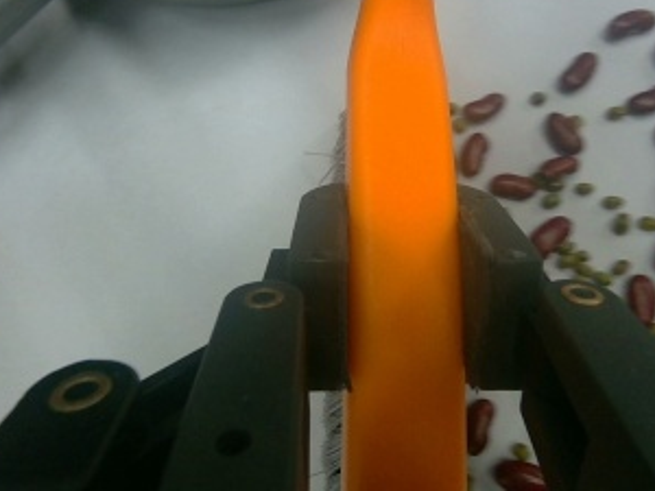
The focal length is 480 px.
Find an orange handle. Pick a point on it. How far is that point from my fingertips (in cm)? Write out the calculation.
Where the fingertips would meet: pixel (397, 256), depth ≈ 11.2 cm
Orange handle: pixel (407, 398), depth ≈ 8.3 cm
Forward = object depth - fingertip depth = 8.3 - 11.2 = -2.9 cm
Right of the fingertips ≈ 0.0 cm
Down from the fingertips ≈ 2.3 cm
Distance = √(forward² + right² + down²) = √((-2.9)² + 0.0² + 2.3²) = 3.7 cm
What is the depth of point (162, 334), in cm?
16.2
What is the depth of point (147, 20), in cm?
20.1
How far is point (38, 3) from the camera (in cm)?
17.4
